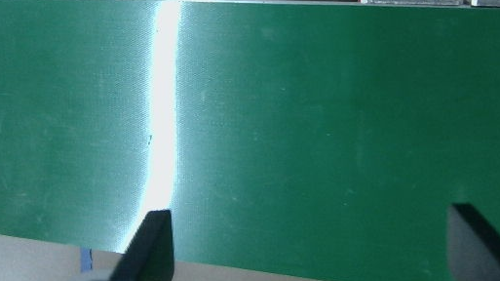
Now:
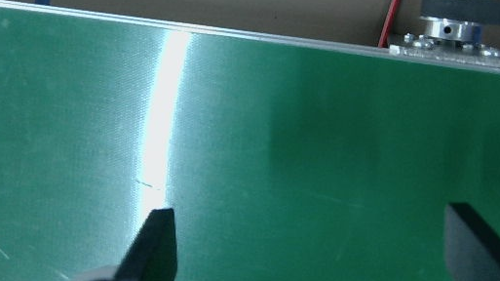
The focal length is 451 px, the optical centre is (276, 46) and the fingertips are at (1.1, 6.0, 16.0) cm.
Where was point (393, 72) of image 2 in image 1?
[362, 17]
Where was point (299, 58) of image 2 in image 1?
[278, 14]
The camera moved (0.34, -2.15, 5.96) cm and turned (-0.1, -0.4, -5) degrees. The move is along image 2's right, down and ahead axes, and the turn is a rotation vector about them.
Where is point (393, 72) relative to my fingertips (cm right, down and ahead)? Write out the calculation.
Match in image 1: (362, 17)
Lens distortion: small
Corrected for the turn = (362, 17) rotated by (0.1, 0.4, 5) degrees = (368, 24)
Parallax in y = 24 − 72 = -48 px
Pixels from centre = 24 − 46 = -22 px
Depth = (focal length × move down − pixels from centre × move ahead) ÷ parallax = (451 × (-2.15) − (-22) × 5.96) ÷ (-48) = (-969.65 − (-131.12)) ÷ (-48) = -838.53 ÷ (-48) = 17.5 cm
Right of the camera = (x − centre x) × depth ÷ focal length = (393 − 276) × 17.5 ÷ 451 = 4.5 cm
Down from the camera = (y − centre y) × depth ÷ focal length = (72 − 46) × 17.5 ÷ 451 = 1.0 cm
From the fingertips = (right, down, depth) − fingertips = (4.5, 1.0, 17.5) − (1.1, 6.0, 16.0) = (3.4, -5.0, 1.5) cm
Between the fingers? no
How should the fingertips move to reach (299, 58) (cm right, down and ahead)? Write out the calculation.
Match in image 1: (278, 14)
Lens distortion: small
Corrected for the turn = (278, 14) rotated by (0.1, 0.4, 5) degrees = (284, 14)
Parallax in y = 14 − 58 = -44 px
Pixels from centre = 14 − 46 = -32 px
Depth = (focal length × move down − pixels from centre × move ahead) ÷ parallax = (451 × (-2.15) − (-32) × 5.96) ÷ (-44) = (-969.65 − (-190.72)) ÷ (-44) = -778.93 ÷ (-44) = 17.7 cm
Right of the camera = (x − centre x) × depth ÷ focal length = (299 − 276) × 17.7 ÷ 451 = 0.9 cm
Down from the camera = (y − centre y) × depth ÷ focal length = (58 − 46) × 17.7 ÷ 451 = 0.5 cm
From the fingertips = (right, down, depth) − fingertips = (0.9, 0.5, 17.7) − (1.1, 6.0, 16.0) = (-0.2, -5.5, 1.7) cm
Between the fingers? no
